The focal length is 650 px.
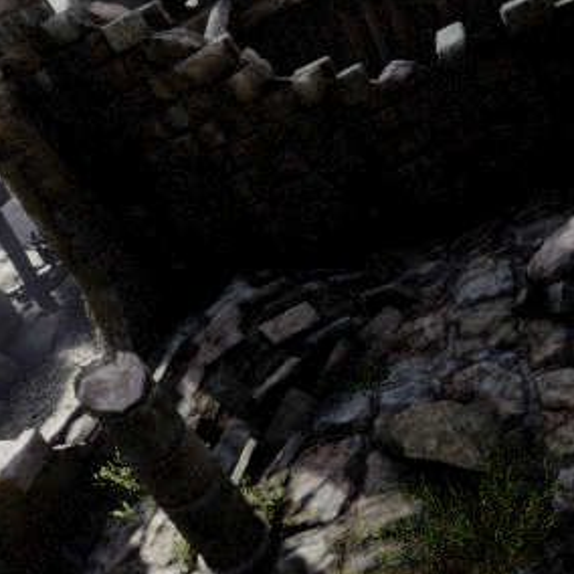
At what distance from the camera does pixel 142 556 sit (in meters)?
6.59

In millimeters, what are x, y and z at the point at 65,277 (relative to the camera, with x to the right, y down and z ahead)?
(-5369, -172, 16159)

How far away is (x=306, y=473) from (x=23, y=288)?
39.0ft

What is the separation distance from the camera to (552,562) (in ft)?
14.3

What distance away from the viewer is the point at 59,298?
16985mm

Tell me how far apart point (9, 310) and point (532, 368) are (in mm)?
12964

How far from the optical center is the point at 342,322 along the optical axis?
7.75 meters

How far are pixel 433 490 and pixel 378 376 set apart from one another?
5.78ft

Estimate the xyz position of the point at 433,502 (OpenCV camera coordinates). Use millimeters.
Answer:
(1169, 1711, 4979)

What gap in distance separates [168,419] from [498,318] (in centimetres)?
377

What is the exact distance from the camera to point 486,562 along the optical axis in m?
4.65

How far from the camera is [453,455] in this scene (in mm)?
5363

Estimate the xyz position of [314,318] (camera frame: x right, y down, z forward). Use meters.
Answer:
(0.36, 0.41, 8.02)

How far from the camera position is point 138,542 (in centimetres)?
682

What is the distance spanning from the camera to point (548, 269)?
22.4 ft

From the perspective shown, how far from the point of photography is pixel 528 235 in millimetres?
7970

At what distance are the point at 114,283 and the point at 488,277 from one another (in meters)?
5.15

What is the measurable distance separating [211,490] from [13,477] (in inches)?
106
